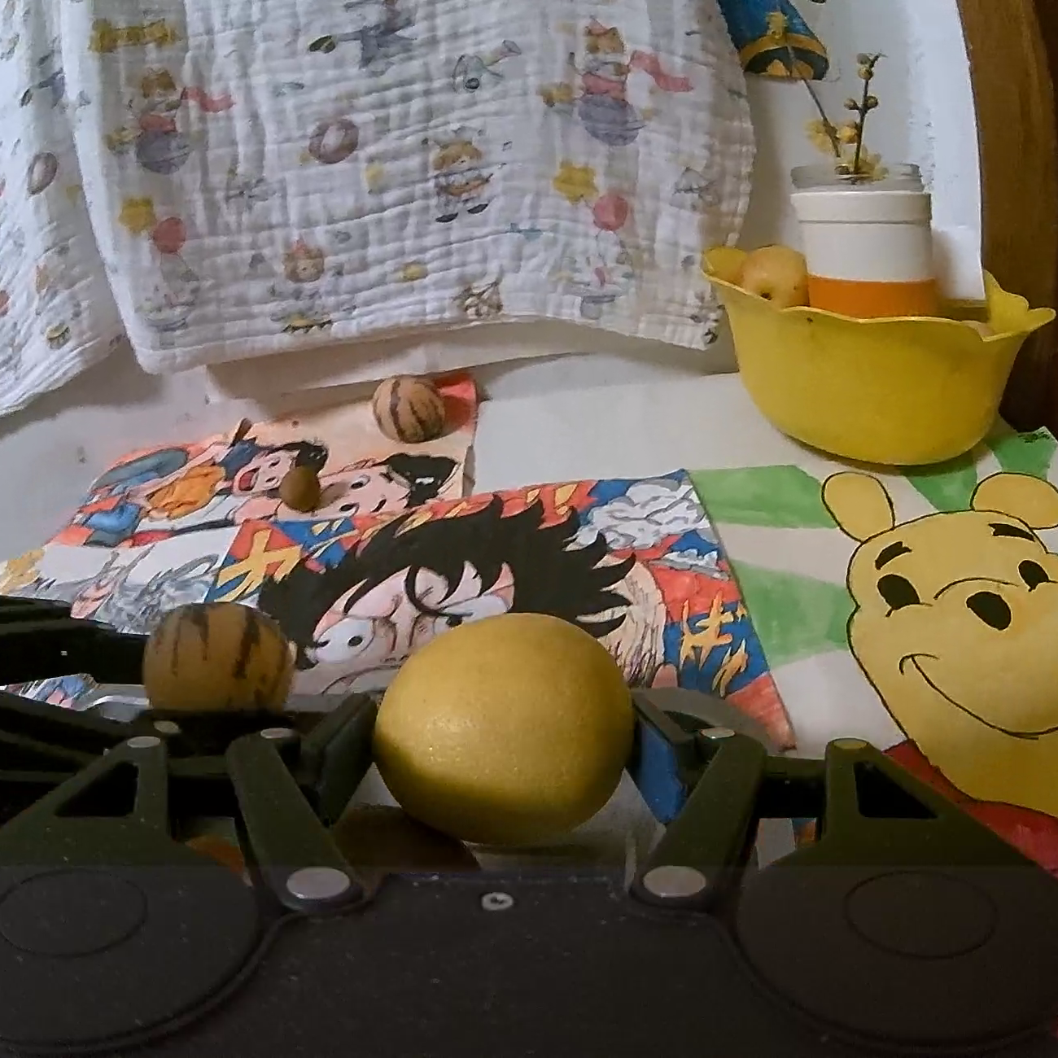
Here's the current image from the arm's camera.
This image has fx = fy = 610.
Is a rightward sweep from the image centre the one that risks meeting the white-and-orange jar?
Yes.
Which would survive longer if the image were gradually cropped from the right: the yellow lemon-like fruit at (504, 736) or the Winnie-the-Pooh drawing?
The yellow lemon-like fruit.
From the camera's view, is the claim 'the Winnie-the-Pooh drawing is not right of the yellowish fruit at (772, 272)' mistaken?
Yes.
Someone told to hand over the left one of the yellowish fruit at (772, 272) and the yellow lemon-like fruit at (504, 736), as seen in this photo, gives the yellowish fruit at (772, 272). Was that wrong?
Yes.
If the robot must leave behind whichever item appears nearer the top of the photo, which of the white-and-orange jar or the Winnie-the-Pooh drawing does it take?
The Winnie-the-Pooh drawing.
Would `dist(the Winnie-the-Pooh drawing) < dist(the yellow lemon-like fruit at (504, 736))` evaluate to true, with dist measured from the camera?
No.
